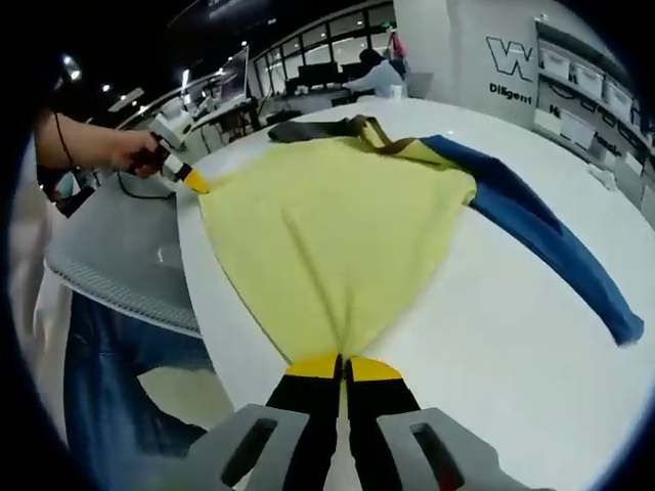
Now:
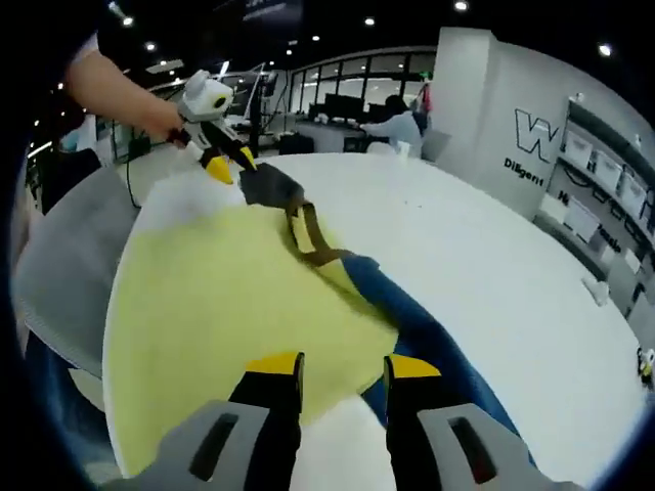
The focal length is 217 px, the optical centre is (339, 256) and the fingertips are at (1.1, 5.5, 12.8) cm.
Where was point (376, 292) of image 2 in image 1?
[452, 151]
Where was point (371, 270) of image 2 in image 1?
[444, 141]
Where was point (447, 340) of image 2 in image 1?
[508, 169]
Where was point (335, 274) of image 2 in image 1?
[415, 152]
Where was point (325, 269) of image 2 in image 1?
[406, 151]
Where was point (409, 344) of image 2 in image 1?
[483, 182]
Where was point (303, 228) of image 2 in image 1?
[373, 133]
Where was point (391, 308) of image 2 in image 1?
[465, 157]
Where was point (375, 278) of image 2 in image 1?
[448, 145]
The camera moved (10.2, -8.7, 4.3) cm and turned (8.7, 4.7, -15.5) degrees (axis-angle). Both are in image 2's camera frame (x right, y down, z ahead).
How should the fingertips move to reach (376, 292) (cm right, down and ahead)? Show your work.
Same point in image 1: (452, 151)
Lens distortion: too large to triangulate
Depth ≈ 20.3 cm
Right of the camera = (x - centre x) · depth / focal length = (376 - 339) · 20.3 / 217 = 3.5 cm
Down from the camera = (y - centre y) · depth / focal length = (292 - 256) · 20.3 / 217 = 3.4 cm
From the fingertips = (right, down, depth) - fingertips = (3.5, 3.4, 20.3) - (1.1, 5.5, 12.8) = (2.4, -2.1, 7.5) cm
Between the fingers? no
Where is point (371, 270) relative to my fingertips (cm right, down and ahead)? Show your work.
Same point in image 1: (444, 141)
Lens distortion: too large to triangulate
Depth ≈ 21.2 cm
Right of the camera = (x - centre x) · depth / focal length = (371 - 339) · 21.2 / 217 = 3.1 cm
Down from the camera = (y - centre y) · depth / focal length = (270 - 256) · 21.2 / 217 = 1.4 cm
From the fingertips = (right, down, depth) - fingertips = (3.1, 1.4, 21.2) - (1.1, 5.5, 12.8) = (2.0, -4.1, 8.4) cm
Between the fingers? no
